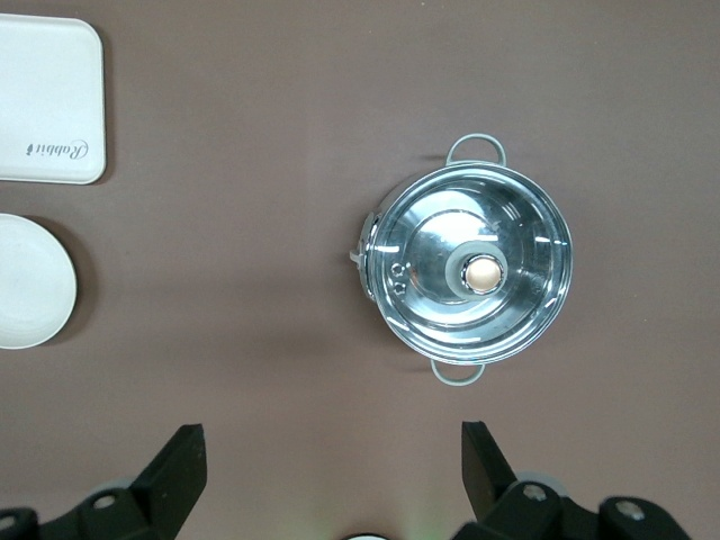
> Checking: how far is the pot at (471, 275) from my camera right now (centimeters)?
I'd estimate 46.4 cm.
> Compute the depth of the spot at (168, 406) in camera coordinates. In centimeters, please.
Estimated at 67.8 cm.
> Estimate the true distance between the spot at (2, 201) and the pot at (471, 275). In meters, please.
approx 0.672 m
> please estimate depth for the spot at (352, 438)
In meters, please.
Around 0.687 m.
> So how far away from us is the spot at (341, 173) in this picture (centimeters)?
Roughly 62.8 cm from the viewpoint.
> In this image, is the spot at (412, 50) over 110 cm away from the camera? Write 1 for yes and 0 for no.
0
